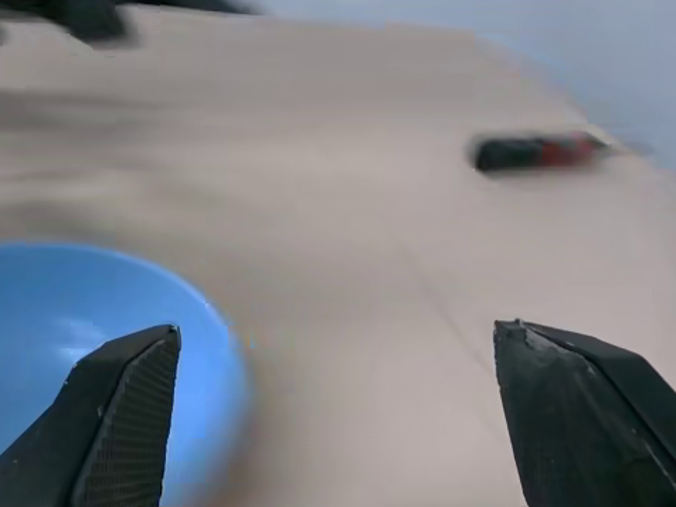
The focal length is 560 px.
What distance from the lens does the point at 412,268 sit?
0.397m

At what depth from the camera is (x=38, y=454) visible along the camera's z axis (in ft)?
0.192

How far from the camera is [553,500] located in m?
0.079

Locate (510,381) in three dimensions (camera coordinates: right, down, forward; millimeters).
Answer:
(29, 22, 97)

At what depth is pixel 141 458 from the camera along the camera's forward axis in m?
0.074

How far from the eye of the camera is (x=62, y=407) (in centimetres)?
6.5

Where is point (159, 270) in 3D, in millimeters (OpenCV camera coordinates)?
(-82, 8, 251)

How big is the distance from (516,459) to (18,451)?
0.245 feet

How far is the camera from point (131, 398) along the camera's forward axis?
0.235ft

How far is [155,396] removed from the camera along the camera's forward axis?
0.083 m

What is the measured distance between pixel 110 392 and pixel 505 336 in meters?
0.067

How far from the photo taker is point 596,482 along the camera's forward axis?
2.75 inches

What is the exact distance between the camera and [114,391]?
68mm

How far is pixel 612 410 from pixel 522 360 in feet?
0.079

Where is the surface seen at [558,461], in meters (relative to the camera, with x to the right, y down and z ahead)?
(0.031, 0.029, 0.079)
